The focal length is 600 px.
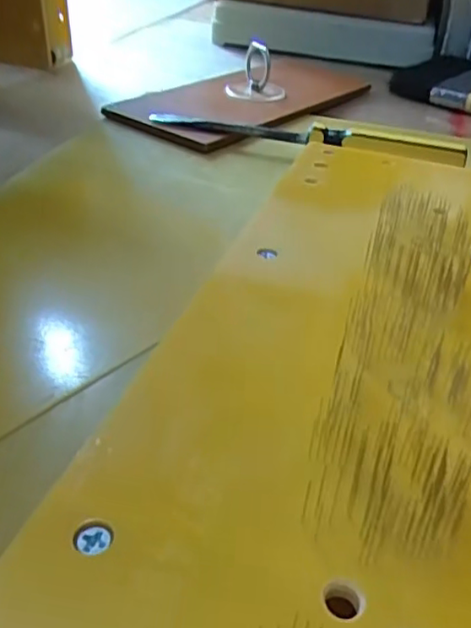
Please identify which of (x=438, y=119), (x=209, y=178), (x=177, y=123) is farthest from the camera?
(x=438, y=119)

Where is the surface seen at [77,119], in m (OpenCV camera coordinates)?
(-0.096, -0.119, 0.369)

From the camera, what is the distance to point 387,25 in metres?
0.49

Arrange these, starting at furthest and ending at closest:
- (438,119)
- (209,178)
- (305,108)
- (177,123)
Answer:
(438,119)
(305,108)
(177,123)
(209,178)

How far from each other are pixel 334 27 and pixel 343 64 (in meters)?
0.03

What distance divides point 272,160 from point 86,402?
19.5cm

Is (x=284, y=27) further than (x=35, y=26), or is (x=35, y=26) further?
(x=284, y=27)

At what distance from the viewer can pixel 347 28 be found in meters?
0.49

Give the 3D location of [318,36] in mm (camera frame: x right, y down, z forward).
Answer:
(70, -233, 496)

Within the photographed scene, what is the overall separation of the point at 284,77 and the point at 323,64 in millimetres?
100

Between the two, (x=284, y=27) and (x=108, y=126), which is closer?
(x=108, y=126)

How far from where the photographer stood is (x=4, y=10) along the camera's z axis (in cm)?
42.6

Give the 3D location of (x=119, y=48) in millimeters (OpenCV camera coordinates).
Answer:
(-103, -238, 538)

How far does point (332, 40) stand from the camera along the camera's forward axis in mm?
495

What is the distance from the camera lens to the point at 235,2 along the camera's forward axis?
0.51m

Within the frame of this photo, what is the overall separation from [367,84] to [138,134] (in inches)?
7.78

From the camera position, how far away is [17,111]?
36.9cm

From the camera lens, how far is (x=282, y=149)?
1.066 ft

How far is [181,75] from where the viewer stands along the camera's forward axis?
1.754 feet

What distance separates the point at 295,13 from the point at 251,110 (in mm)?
171

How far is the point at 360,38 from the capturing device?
0.49m

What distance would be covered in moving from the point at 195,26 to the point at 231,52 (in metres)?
0.08

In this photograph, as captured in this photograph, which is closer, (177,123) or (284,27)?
(177,123)
